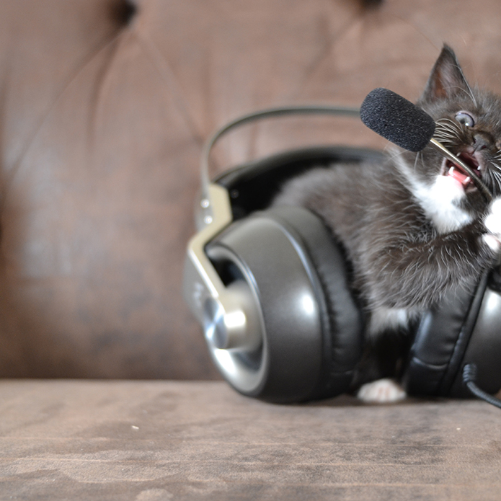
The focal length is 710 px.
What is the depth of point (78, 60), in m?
0.515
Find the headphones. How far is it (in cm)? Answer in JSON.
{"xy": [313, 295], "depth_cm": 36.0}
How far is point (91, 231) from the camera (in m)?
0.502
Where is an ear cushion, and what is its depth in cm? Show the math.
Position in the image: (331, 298)
Opposite edges: (305, 209), (348, 386)
Span in the image = √((348 − 305)² + (386 − 209)²) = 182 px
Real span ≈ 9.5 cm
Distance = focal length × real span / span in the image = 710 × 9.5 / 182 = 37.1 cm
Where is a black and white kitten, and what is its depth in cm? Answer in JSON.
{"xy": [432, 210], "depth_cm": 39.9}
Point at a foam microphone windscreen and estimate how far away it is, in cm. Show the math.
Position in the image: (397, 119)
Opposite edges: (364, 99), (429, 140)
Span in the image = √((429 − 364)² + (140 − 99)²) = 77 px
Real span ≈ 3.5 cm
Distance = focal length × real span / span in the image = 710 × 3.5 / 77 = 32.3 cm
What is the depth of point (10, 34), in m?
0.511
